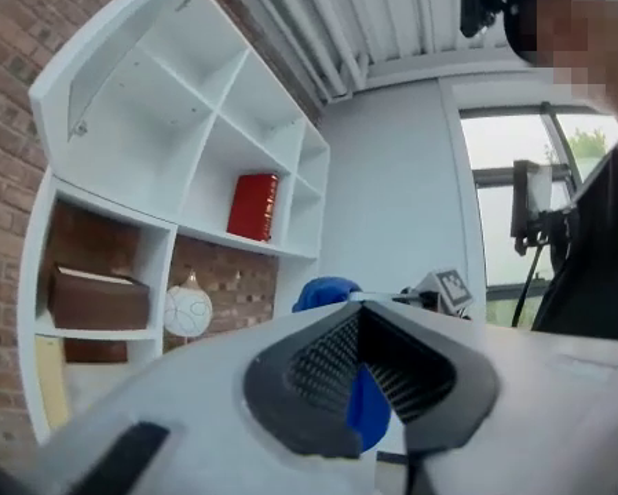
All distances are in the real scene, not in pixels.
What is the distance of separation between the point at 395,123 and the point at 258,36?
1137 mm

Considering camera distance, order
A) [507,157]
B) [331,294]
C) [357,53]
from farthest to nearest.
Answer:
[357,53] > [507,157] > [331,294]

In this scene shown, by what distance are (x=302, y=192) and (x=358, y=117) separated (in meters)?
0.97

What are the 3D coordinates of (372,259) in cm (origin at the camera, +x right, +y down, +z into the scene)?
(38.1, 8.4, 124.3)

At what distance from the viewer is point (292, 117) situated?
90.5 cm

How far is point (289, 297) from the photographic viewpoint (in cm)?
113.7

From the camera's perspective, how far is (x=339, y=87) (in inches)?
49.55

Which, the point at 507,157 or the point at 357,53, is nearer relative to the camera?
the point at 507,157

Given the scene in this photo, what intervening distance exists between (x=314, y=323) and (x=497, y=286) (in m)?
1.58

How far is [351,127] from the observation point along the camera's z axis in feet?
4.82

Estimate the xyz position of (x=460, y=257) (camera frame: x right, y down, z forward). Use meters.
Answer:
(0.828, 0.088, 0.979)

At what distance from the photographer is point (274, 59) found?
105.0 cm

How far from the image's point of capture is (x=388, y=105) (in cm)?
132.9

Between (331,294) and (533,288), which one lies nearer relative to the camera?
(331,294)

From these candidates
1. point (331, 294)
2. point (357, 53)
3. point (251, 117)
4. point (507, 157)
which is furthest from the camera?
point (357, 53)

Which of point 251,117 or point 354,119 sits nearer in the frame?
point 251,117

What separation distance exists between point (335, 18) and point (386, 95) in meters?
0.81

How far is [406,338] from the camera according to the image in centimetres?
7.7

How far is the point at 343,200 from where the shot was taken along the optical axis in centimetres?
140.1

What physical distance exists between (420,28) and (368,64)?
0.56m

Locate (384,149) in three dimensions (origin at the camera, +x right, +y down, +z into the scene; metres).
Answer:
(0.524, -0.690, 1.294)

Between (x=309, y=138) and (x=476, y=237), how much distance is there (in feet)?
3.65

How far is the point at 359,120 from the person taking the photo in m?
1.44
